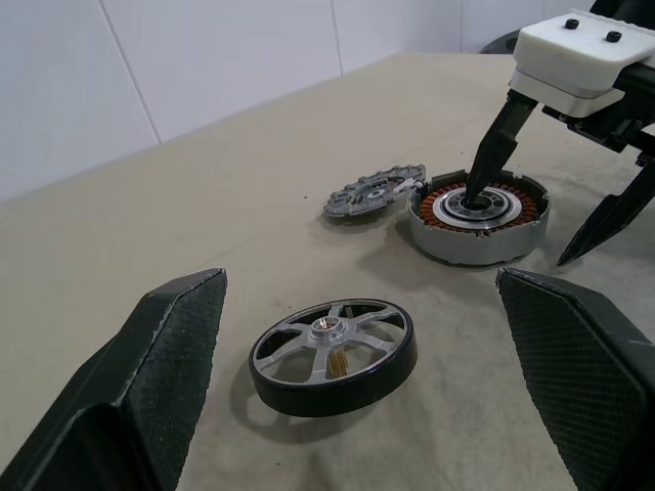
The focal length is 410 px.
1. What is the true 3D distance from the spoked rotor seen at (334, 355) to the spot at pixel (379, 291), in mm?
74 mm
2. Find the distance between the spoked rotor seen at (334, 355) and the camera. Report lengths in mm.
169 mm
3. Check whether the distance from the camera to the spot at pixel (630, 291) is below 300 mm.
yes
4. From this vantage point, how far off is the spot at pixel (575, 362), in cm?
6.9 cm
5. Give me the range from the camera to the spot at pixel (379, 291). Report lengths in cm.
23.5 cm
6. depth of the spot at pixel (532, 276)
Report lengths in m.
0.090 m
